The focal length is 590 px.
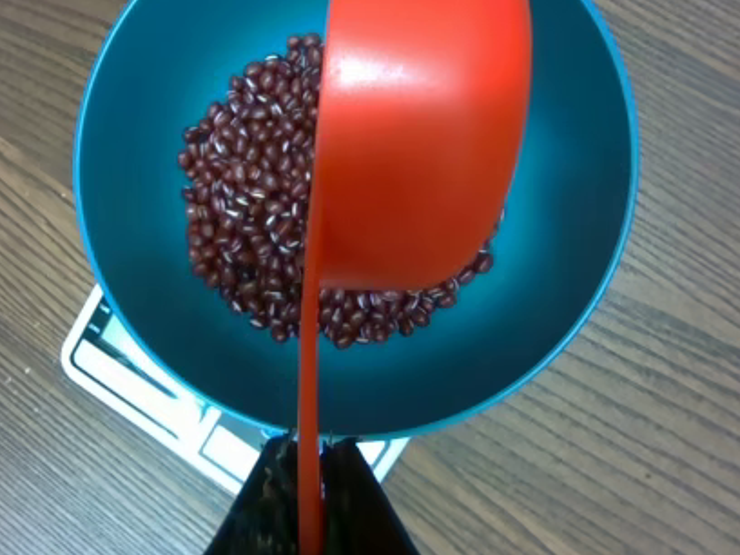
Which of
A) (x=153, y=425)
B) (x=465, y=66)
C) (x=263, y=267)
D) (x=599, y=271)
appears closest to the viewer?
(x=465, y=66)

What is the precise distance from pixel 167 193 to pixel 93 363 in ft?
0.324

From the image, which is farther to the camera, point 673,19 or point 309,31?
point 673,19

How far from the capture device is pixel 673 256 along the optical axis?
27.1cm

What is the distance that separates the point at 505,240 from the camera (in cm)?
22.7

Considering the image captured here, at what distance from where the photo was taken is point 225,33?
211 millimetres

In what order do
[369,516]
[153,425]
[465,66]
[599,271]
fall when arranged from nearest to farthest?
[369,516]
[465,66]
[599,271]
[153,425]

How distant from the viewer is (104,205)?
0.595 ft

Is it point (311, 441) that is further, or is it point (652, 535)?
point (652, 535)

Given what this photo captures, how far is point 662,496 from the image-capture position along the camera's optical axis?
270 millimetres

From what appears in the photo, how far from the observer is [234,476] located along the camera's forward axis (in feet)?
0.844

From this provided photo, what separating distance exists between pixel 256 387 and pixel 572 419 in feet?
0.501

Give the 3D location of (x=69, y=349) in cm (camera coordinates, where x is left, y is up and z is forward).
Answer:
(13.7, -3.3, 25.9)

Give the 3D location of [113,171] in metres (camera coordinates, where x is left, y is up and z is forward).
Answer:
(0.085, 0.035, 0.187)

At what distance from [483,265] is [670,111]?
0.125 meters

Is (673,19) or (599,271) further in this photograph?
(673,19)

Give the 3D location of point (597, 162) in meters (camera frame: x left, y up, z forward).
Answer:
(-0.069, 0.035, 0.184)

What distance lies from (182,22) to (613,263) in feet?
0.514

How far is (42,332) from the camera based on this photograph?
275 millimetres

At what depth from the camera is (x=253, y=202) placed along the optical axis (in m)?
0.216

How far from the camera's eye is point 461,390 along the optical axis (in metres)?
0.182

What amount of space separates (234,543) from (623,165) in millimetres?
152

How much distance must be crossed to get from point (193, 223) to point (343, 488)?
0.159 meters
